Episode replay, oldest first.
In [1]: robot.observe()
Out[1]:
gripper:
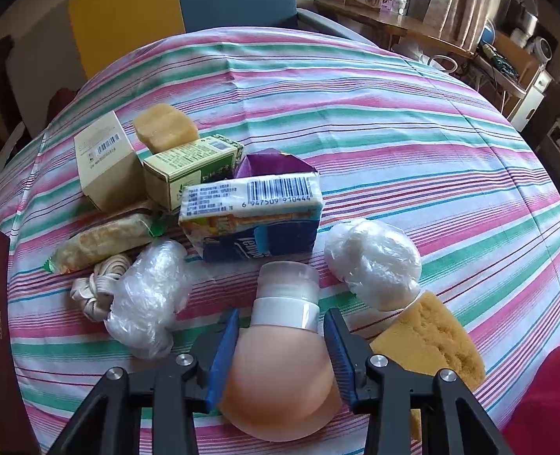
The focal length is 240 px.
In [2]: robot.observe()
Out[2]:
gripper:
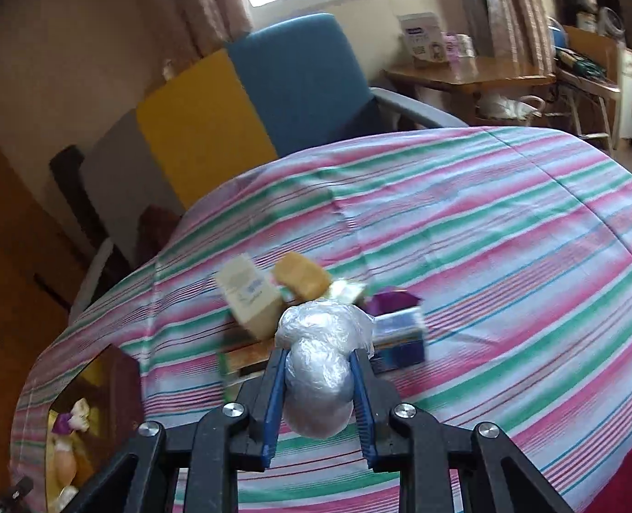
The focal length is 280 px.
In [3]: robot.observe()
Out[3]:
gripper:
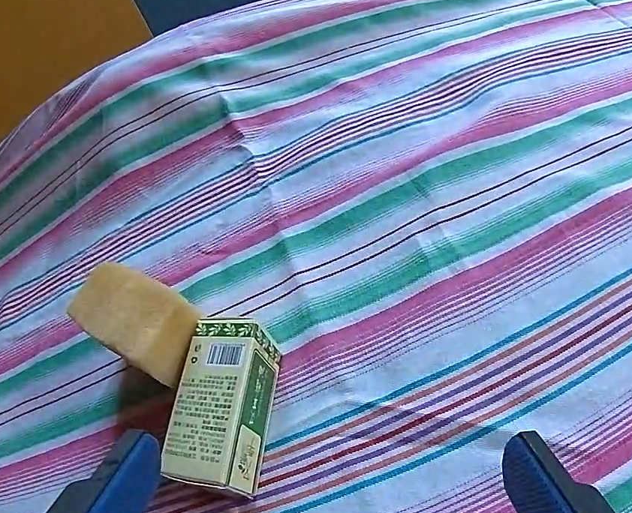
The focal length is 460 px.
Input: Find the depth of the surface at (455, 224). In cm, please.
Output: 22
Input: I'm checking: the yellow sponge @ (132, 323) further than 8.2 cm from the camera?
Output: Yes.
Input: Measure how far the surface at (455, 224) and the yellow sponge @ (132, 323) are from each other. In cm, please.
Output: 16
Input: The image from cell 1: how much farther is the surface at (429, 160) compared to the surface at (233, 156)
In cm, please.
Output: 4
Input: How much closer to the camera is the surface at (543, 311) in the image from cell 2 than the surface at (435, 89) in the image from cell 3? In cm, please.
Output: 9
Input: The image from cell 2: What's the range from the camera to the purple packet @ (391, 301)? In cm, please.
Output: 23
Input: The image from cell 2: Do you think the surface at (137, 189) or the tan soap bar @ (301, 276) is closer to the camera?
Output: tan soap bar @ (301, 276)
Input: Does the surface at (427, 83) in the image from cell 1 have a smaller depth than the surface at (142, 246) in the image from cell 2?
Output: Yes.
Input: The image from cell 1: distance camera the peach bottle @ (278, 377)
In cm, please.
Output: 9
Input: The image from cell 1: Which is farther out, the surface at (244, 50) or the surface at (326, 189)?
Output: surface at (244, 50)
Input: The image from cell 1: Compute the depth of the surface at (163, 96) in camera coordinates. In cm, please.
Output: 26
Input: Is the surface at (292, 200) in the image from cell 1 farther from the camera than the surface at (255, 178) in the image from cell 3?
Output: No.
